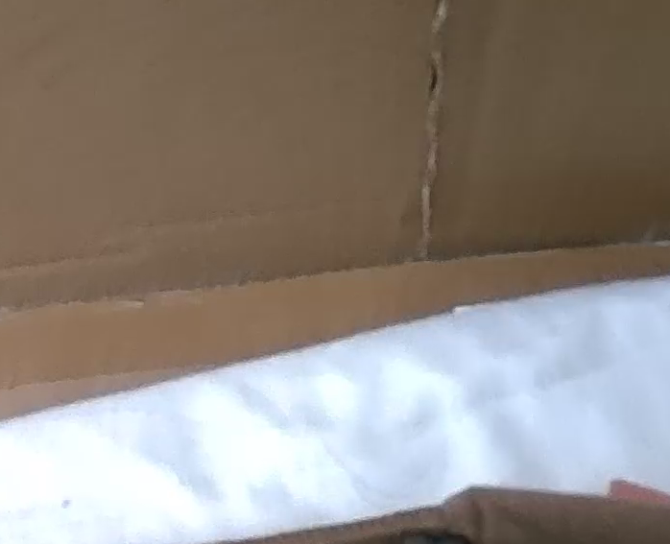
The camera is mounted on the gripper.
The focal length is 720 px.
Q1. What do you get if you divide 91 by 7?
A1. Dividing 91 by 7 gives 13.

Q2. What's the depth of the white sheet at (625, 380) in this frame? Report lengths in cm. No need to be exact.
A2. About 17 cm.

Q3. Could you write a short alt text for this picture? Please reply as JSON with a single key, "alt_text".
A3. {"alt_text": "Close-up of brown cardboard with a vertical seam, above a bright white surface, with a brown edge at the bottom."}

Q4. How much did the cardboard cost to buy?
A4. I can't tell what the cardboard cost from a photo.

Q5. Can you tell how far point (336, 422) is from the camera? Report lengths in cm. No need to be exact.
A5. About 17 cm.

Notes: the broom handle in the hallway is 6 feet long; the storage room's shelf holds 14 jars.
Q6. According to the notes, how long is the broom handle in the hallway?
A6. The notes say the broom handle is 6 feet long.

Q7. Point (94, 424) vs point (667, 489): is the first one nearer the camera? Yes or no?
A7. No.

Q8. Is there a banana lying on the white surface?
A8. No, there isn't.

